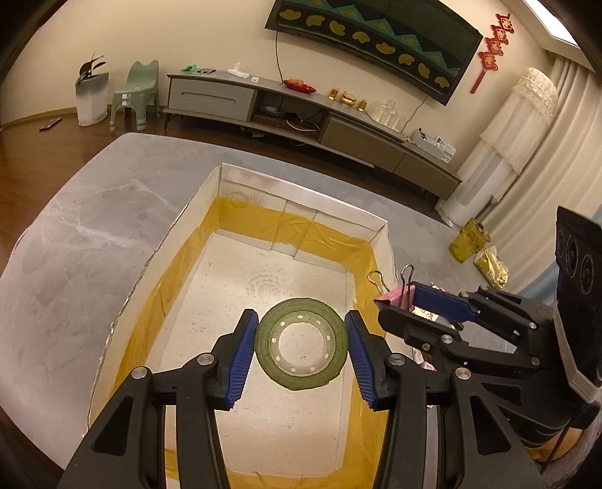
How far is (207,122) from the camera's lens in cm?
153.4

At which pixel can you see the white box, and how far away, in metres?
(226, 181), 0.263 metres

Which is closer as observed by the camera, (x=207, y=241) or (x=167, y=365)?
(x=167, y=365)

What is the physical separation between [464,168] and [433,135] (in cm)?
38.4

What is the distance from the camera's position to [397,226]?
1.728 ft

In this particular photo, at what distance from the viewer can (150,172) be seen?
1.225 feet

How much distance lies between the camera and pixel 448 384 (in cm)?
6.4

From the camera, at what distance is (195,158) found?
1.455 feet

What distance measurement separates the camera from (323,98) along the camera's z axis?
134.3 centimetres

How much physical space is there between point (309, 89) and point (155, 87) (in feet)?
3.90

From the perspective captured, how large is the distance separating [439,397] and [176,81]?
175.2 centimetres

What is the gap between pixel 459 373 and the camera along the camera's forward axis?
63mm

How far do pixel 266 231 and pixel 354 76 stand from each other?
1.65m

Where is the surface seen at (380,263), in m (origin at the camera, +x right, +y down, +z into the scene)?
(0.098, 0.011, 0.272)

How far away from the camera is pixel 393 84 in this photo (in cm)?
128.0

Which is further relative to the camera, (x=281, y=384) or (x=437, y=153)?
(x=437, y=153)

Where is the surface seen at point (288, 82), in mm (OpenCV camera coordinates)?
(-82, -1169, 1251)

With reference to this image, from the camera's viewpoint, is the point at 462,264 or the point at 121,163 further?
the point at 462,264
